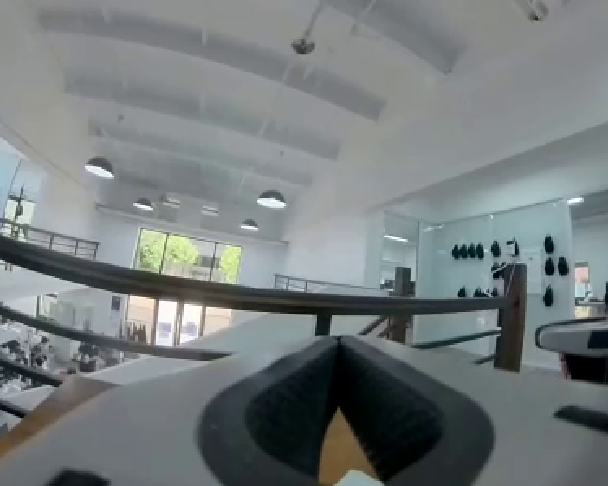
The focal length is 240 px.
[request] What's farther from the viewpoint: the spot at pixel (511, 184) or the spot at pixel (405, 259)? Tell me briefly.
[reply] The spot at pixel (405, 259) is the farther one.
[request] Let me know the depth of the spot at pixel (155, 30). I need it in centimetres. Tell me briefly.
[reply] Approximately 239 centimeters.
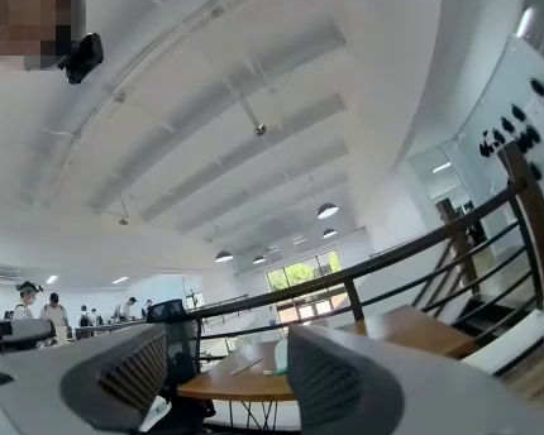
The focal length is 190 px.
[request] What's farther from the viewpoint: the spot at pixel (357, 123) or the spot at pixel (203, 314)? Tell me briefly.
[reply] The spot at pixel (357, 123) is the farther one.
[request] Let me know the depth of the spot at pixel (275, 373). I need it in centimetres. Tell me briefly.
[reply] Approximately 59 centimeters.
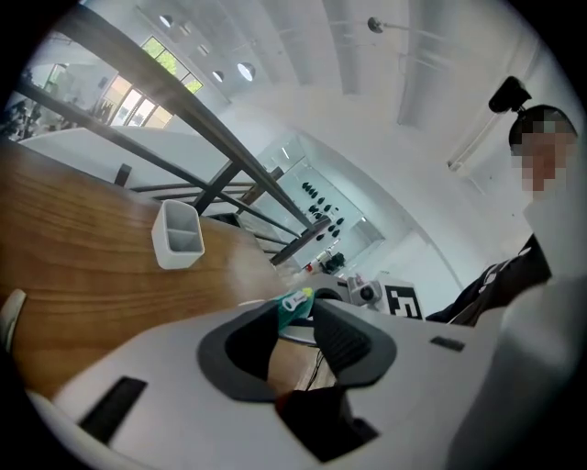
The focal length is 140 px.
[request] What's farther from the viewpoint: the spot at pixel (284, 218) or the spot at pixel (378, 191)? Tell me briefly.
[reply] The spot at pixel (284, 218) is the farther one.
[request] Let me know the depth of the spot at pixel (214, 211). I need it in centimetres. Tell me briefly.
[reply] Approximately 218 centimeters.
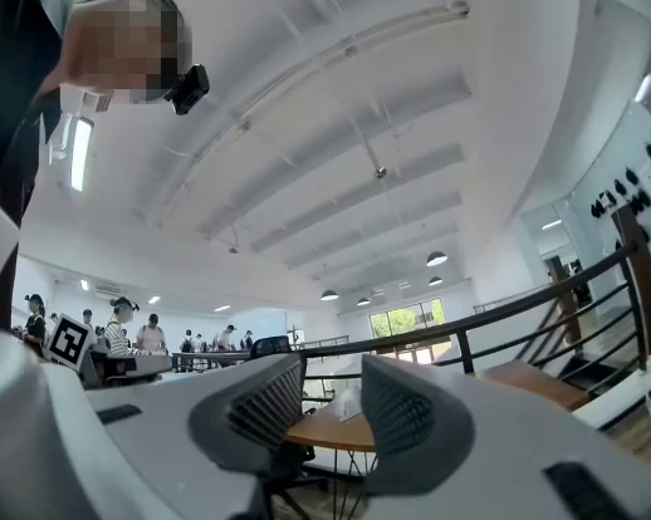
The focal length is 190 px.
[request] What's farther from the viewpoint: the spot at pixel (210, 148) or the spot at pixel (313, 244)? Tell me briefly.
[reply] The spot at pixel (313, 244) is the farther one.
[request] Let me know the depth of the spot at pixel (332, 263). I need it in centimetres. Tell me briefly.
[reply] Approximately 641 centimeters.
